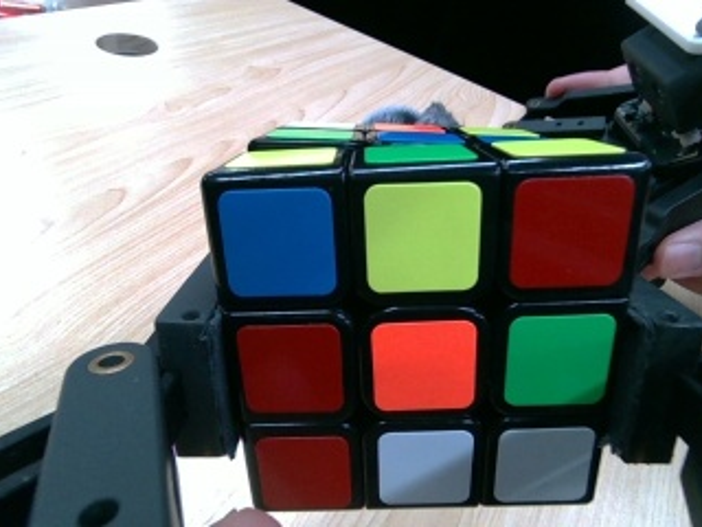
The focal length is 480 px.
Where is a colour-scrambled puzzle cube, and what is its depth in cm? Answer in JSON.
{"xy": [422, 330], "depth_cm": 7.4}
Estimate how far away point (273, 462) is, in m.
0.08
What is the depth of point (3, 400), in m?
0.17
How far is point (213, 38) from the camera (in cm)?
45.1
